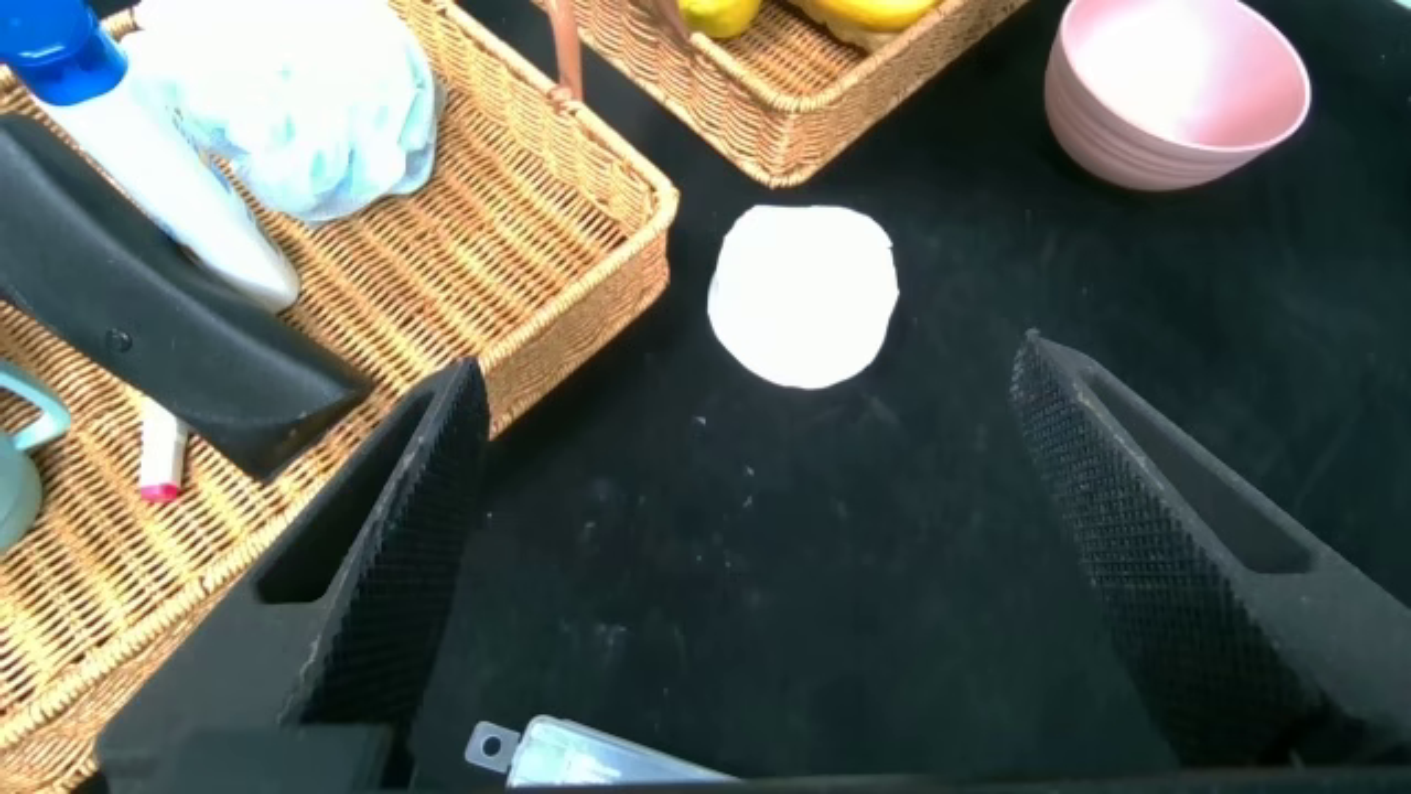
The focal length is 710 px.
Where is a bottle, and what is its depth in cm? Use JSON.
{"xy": [60, 54], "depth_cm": 22.7}
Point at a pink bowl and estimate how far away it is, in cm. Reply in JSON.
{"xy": [1178, 95], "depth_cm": 47.6}
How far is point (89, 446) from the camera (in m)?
0.338
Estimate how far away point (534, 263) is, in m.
0.388
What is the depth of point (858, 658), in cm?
32.7
